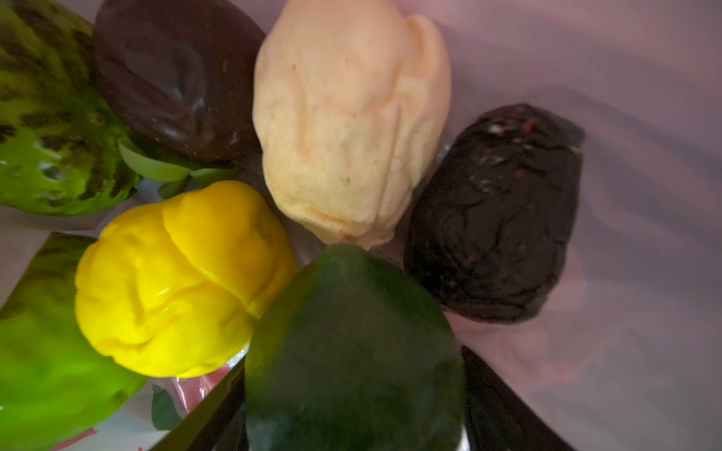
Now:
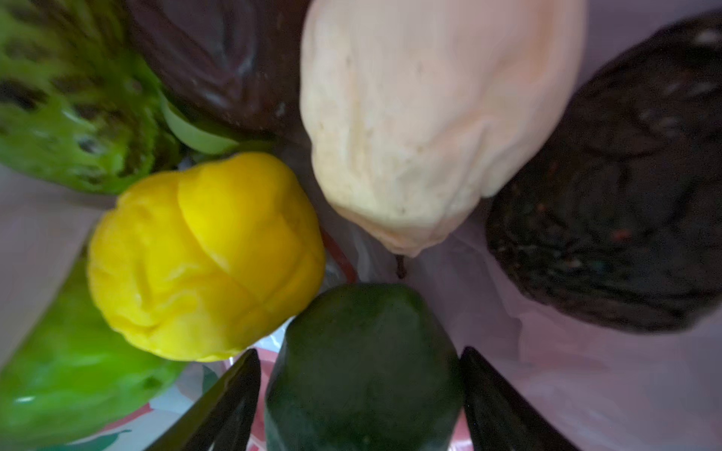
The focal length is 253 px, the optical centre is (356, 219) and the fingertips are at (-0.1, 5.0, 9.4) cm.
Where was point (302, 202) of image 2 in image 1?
[272, 221]
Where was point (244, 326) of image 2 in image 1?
[231, 328]
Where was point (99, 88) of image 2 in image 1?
[65, 122]
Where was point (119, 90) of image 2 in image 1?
[84, 122]
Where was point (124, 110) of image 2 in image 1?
[88, 140]
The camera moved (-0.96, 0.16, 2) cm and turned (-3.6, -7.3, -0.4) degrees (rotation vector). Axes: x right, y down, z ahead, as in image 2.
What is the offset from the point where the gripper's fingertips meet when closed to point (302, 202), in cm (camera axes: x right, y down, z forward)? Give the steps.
Match in image 1: (272, 221)
Lens distortion: small
With the camera's turn undone = (272, 221) rotated by (3.6, 7.3, 0.4) degrees = (306, 205)
Disparity in x = 306 - 302 = 4 px, too small to triangulate
Depth by eye ~ 9.5 cm
Right of the camera = (x - centre x) * depth / focal length = (302 - 356) * 9.5 / 253 = -2.0 cm
Down from the camera = (y - centre y) * depth / focal length = (202 - 219) * 9.5 / 253 = -0.6 cm
From the fingertips = (right, down, depth) - fingertips = (-2.0, -0.6, 9.5) - (-0.1, 5.0, 9.4) = (-1.9, -5.6, 0.1) cm
If I closed now, would that point be between the fingertips? no
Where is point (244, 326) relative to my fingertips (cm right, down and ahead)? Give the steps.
Match in image 1: (231, 328)
Lens distortion: small, but non-square pixels can throw off triangulation
Depth by eye ~ 7.5 cm
Right of the camera ~ -3.3 cm
Down from the camera ~ 3.0 cm
From the fingertips = (right, down, depth) - fingertips = (-3.3, 3.0, 7.5) - (-0.1, 5.0, 9.4) = (-3.2, -2.0, -1.9) cm
If I closed now, would that point be between the fingertips? no
